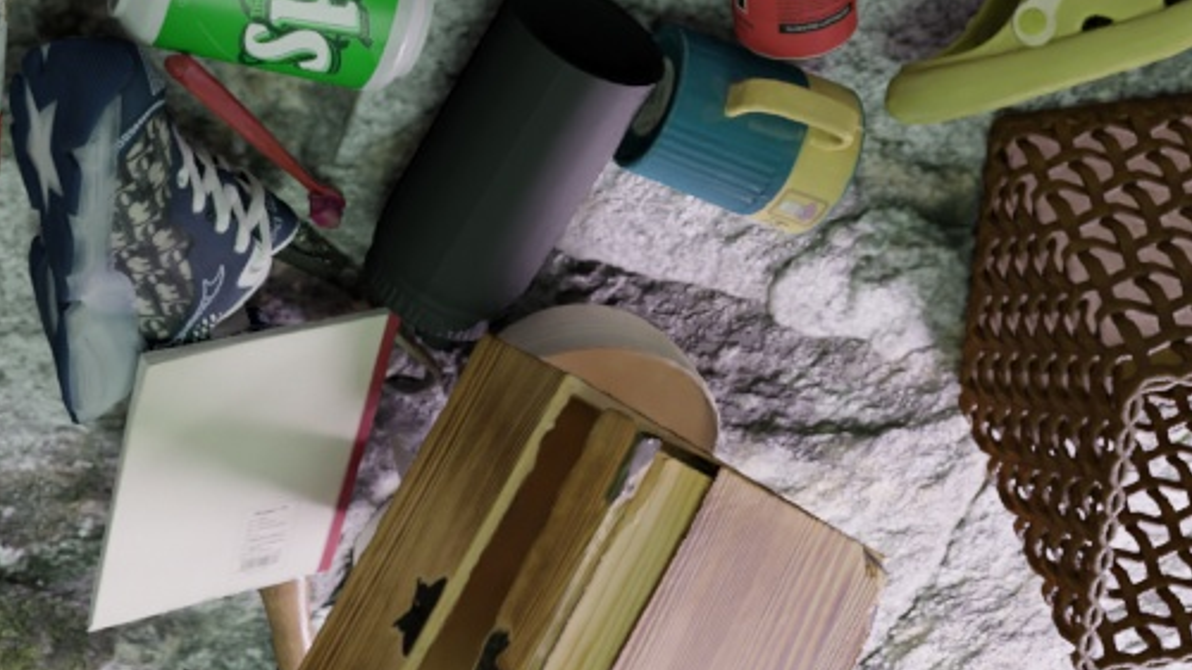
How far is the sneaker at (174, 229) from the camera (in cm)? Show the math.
Edge pixels: (23, 54), (254, 295)
Real size parallel to the image plane ≈ 16.5 cm
Size in the image = √((254 − 23)² + (295 − 54)²) = 334 px
Focal length ≈ 2190 px
Depth = focal length × real size / size in the image = 2190 × 16.5 / 334 = 108.2 cm
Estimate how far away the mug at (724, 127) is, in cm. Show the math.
Edge pixels: (646, 101), (852, 178)
Real size parallel to the image plane ≈ 11.0 cm
Size in the image = √((852 − 646)² + (178 − 101)²) = 220 px
Depth = focal length × real size / size in the image = 2190 × 11.0 / 220 = 109.5 cm
